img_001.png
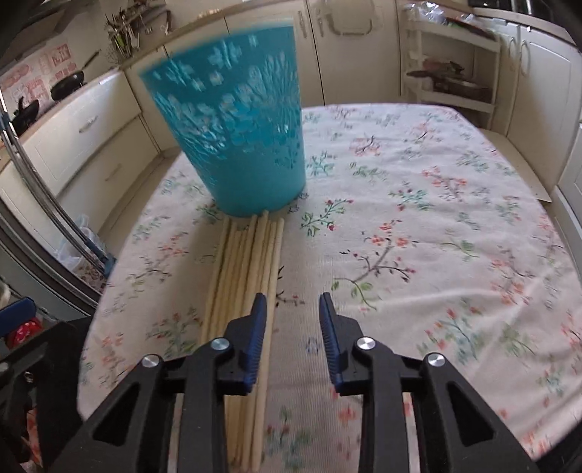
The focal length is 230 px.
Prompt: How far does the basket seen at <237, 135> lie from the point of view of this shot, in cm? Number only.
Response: 14.7

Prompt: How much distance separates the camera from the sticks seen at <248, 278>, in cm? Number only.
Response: 17.1

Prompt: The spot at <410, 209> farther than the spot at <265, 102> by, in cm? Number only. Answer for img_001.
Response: 5.0

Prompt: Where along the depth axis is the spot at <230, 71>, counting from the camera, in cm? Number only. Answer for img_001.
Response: 10.9

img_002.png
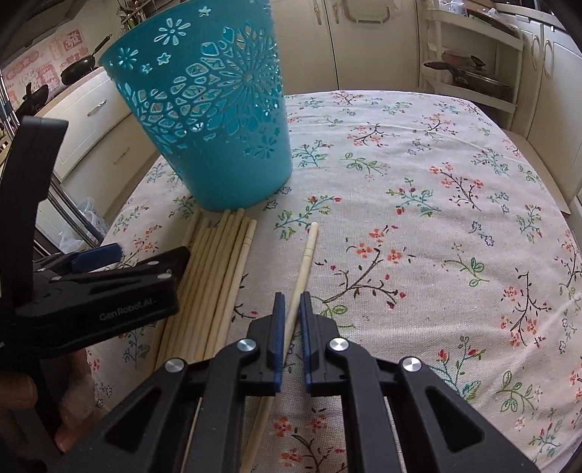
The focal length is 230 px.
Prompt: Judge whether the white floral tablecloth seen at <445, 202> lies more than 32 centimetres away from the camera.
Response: no

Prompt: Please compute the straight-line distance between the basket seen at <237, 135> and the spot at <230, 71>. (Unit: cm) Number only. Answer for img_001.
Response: 4.7

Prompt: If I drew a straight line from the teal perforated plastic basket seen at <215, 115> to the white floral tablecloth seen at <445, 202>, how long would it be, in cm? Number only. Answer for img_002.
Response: 17.2

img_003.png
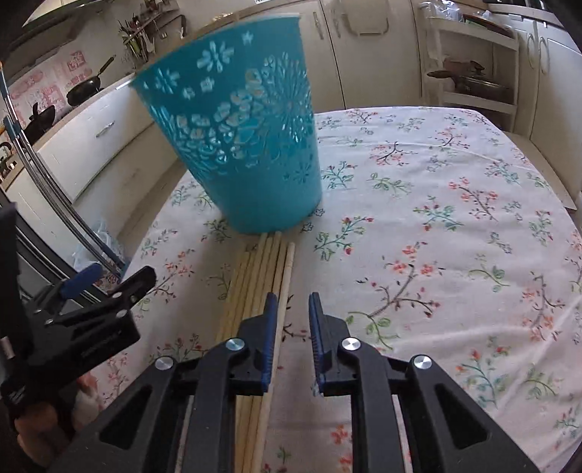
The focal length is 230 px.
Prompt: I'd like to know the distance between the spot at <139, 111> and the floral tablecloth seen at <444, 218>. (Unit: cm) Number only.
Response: 149.4

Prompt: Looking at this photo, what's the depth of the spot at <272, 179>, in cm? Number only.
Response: 15.6

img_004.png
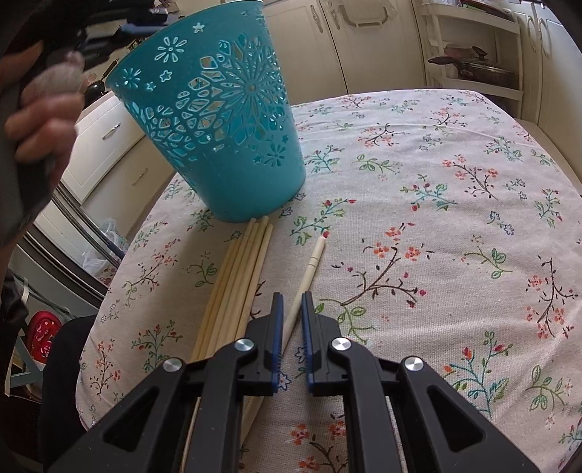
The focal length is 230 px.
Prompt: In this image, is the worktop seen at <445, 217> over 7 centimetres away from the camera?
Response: yes

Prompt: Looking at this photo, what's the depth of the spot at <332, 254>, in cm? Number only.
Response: 14.5

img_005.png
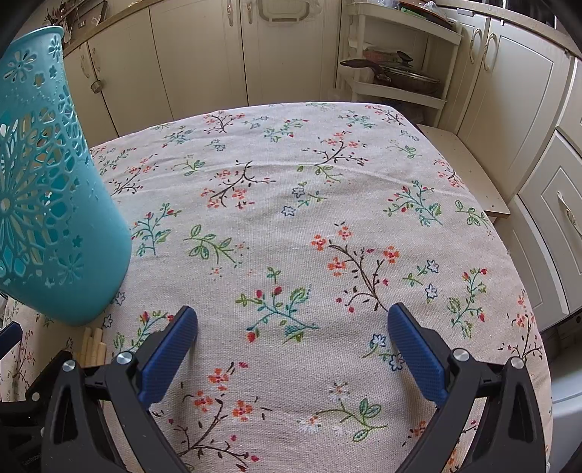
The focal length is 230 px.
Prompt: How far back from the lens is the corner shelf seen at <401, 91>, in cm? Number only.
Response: 57.9

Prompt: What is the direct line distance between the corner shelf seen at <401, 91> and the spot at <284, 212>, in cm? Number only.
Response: 71.7

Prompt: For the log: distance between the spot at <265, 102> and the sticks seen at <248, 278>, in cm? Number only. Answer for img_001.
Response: 12.7

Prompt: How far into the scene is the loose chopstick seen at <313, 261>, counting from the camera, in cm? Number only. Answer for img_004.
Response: 14.6

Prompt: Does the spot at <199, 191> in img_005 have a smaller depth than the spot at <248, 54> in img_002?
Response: no

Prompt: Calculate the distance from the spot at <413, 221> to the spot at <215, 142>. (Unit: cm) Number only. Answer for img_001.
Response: 16.9

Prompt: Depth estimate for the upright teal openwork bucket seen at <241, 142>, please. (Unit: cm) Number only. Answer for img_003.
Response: 12.8

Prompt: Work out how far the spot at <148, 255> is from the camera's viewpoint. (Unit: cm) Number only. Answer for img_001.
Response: 21.2

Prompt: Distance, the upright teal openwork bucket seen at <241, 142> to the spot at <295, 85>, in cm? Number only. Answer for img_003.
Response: 4.9

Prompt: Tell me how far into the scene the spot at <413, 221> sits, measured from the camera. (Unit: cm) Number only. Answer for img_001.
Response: 17.8

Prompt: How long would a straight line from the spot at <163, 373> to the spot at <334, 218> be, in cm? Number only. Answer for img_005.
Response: 13.0

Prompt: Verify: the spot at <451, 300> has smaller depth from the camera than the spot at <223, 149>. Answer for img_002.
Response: yes

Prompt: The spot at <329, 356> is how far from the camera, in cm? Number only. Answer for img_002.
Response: 7.3

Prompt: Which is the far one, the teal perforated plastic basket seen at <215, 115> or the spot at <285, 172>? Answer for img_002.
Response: spot at <285, 172>

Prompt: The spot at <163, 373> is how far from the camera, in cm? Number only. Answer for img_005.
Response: 6.5

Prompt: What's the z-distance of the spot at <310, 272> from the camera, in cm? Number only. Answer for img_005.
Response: 12.8

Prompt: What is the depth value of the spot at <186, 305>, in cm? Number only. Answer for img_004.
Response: 15.6

